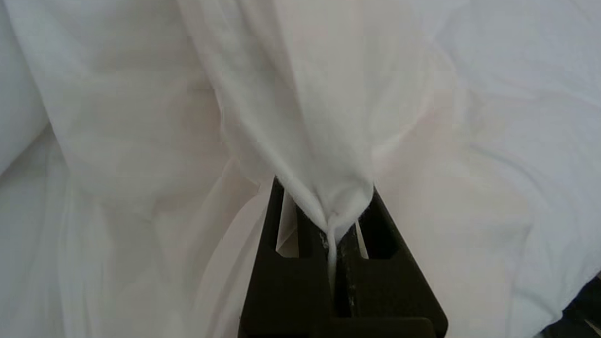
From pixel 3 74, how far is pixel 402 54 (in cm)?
28.4

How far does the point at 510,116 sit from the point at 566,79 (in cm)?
9.7

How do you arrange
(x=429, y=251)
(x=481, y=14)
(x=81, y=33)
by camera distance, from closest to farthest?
(x=81, y=33) < (x=429, y=251) < (x=481, y=14)

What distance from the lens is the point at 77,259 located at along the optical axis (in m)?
0.216

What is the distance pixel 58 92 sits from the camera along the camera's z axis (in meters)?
0.190

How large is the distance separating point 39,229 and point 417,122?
284mm

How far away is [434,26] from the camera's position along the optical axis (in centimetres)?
35.7

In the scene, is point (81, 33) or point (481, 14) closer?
point (81, 33)

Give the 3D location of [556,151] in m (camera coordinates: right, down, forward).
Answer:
(0.233, -0.016, 0.326)

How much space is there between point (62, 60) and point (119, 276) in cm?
13.0

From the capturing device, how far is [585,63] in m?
0.382

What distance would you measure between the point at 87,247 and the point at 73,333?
0.050m

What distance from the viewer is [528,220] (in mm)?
293

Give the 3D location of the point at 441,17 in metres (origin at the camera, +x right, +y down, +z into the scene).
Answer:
(0.144, -0.155, 0.364)

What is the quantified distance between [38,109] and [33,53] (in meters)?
0.036

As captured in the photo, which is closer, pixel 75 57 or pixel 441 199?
pixel 75 57

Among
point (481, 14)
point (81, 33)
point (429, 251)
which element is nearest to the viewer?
point (81, 33)

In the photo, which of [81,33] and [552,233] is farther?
[552,233]

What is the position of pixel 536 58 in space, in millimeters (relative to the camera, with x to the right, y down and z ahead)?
(243, -113, 366)

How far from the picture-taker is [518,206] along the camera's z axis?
29.4cm

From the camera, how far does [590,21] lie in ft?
1.341

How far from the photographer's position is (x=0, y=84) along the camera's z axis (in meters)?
0.183

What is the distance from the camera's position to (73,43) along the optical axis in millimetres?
189
